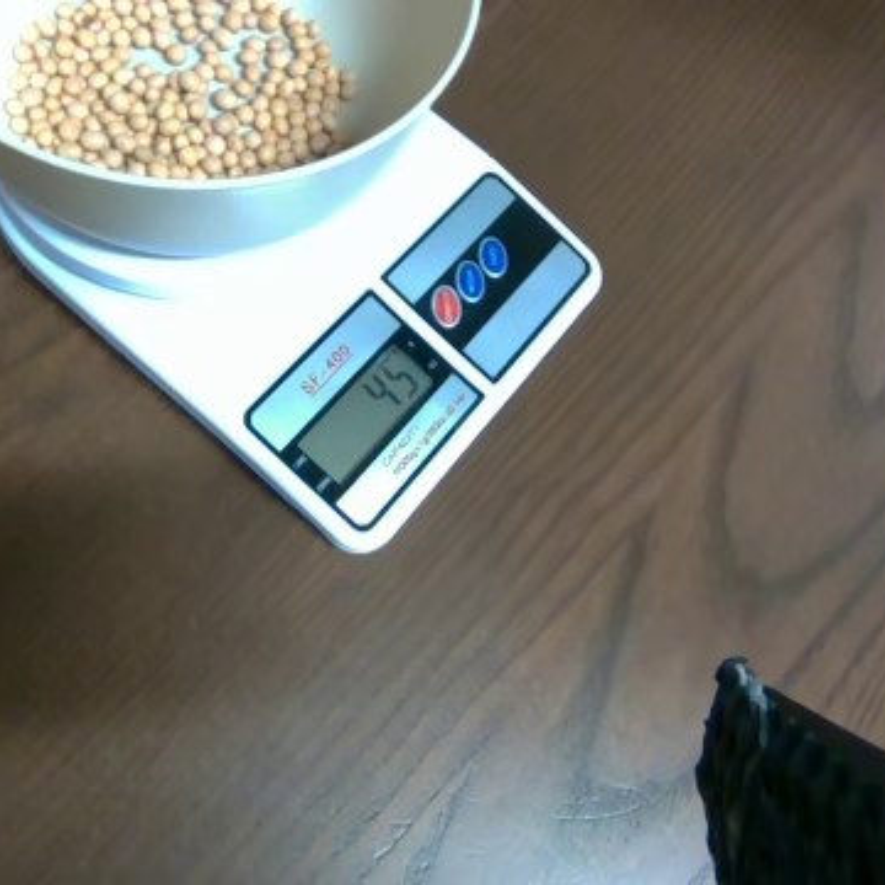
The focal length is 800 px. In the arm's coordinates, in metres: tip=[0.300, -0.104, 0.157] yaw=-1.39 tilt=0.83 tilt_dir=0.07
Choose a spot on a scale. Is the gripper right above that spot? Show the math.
Scale: at (345, 342)
Spot straight below the gripper: (271, 742)
Gap right in the image ≈ 0.019 m
Gap up in the image ≈ 0.128 m
Image right, in the arm's axes = (cos(yaw), sin(yaw)) = (cos(-1.39), sin(-1.39)) = (0.180, -0.984)
Image up, in the arm's axes = (-sin(yaw), cos(yaw)) = (0.984, 0.180)
Move = gap right × image right + gap up × image up = 0.019 × (0.180, -0.984) + 0.128 × (0.984, 0.180) = (0.129, 0.004) m
New position = tip + move = (0.300, -0.104) + (0.129, 0.004) = (0.429, -0.100) m
Distance to move = √(0.129² + 0.004²) = 0.129 m
Lined up (within 0.02 m)? 0.129 ≥ 0.02, so no
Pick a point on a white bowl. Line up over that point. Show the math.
White bowl: at (399, 38)
Spot straight below the gripper: (271, 742)
Gap right in the image ≈ 0.029 m
Gap up in the image ≈ 0.211 m
Image right, in the arm's axes = (cos(yaw), sin(yaw)) = (cos(-1.39), sin(-1.39)) = (0.180, -0.984)
Image up, in the arm's axes = (-sin(yaw), cos(yaw)) = (0.984, 0.180)
Move = gap right × image right + gap up × image up = 0.029 × (0.180, -0.984) + 0.211 × (0.984, 0.180) = (0.213, 0.009) m
New position = tip + move = (0.300, -0.104) + (0.213, 0.009) = (0.513, -0.095) m
Distance to move = √(0.213² + 0.009²) = 0.213 m
Lined up to begin with (within 0.02 m)? 0.213 ≥ 0.02, so no
